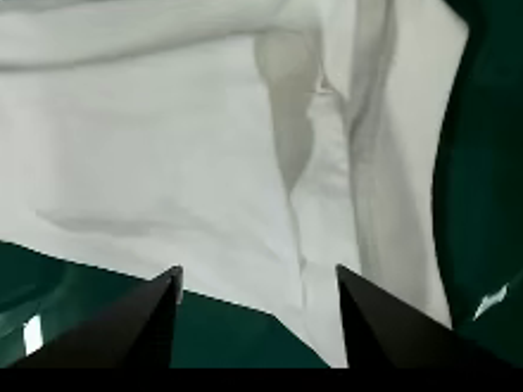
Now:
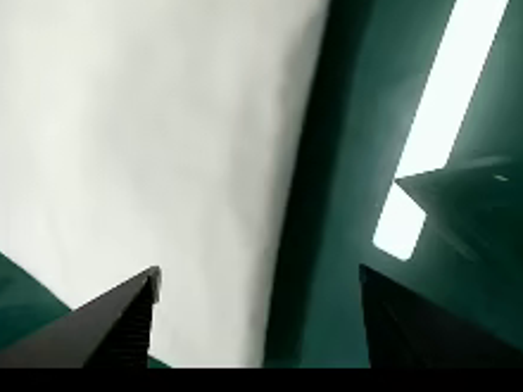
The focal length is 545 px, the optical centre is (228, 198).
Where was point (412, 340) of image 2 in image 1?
on the gripper
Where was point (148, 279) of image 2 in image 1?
on the gripper
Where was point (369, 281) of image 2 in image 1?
on the gripper
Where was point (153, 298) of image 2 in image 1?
on the gripper
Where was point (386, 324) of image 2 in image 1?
on the gripper
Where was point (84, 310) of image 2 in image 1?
on the gripper
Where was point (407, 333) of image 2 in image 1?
on the gripper
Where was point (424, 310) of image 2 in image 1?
on the gripper
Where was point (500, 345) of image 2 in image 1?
on the gripper
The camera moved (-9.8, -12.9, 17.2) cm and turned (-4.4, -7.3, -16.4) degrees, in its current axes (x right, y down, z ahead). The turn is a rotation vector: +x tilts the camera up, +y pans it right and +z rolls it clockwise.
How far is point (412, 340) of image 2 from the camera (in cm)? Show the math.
Match in image 1: it moves with the camera, so can't triangulate
Depth by eye ≈ 12.2 cm
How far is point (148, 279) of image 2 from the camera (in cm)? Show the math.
Match in image 1: it moves with the camera, so can't triangulate
Depth by eye ≈ 15.7 cm
